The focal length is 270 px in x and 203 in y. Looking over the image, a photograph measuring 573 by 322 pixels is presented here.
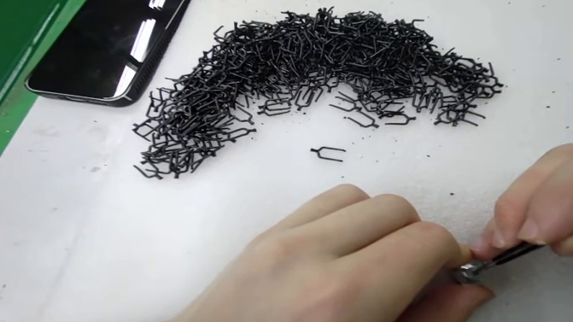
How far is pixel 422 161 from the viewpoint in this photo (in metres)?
0.139

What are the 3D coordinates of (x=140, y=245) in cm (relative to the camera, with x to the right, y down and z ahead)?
(-7.1, 5.6, 14.7)

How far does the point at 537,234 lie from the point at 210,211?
5.52 inches

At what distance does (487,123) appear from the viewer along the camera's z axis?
0.142m

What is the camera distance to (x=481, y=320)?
0.336ft

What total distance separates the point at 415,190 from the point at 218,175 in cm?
10.6

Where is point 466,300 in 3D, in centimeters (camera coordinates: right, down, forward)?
(7.0, 7.3, 9.3)

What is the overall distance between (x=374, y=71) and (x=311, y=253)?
0.146 meters

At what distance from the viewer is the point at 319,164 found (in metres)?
0.149

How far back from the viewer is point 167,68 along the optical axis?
19.6cm

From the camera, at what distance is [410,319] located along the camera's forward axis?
0.293 ft

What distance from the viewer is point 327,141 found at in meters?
0.154

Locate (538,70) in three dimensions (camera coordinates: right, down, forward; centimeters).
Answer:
(15.7, -7.5, 15.1)

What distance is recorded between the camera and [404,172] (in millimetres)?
139

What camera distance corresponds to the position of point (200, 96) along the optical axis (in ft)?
0.560
